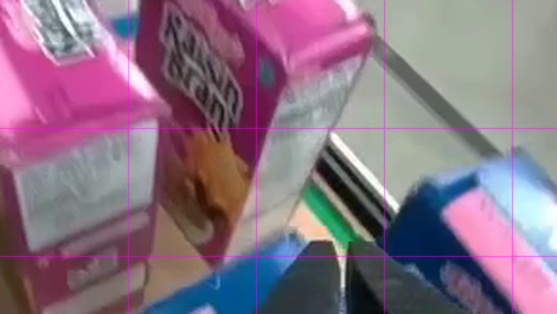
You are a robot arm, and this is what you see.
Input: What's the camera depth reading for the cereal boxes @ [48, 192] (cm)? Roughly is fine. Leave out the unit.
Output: 15
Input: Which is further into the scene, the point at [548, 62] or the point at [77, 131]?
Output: point at [548, 62]
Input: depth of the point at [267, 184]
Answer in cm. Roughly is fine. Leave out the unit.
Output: 23
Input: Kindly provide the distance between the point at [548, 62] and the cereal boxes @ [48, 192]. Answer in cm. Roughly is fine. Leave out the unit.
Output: 223
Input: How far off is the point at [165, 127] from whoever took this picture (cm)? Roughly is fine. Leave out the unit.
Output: 16
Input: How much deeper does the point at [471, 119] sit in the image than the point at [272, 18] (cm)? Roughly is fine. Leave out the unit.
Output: 167
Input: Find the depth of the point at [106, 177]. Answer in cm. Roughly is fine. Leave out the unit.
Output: 16
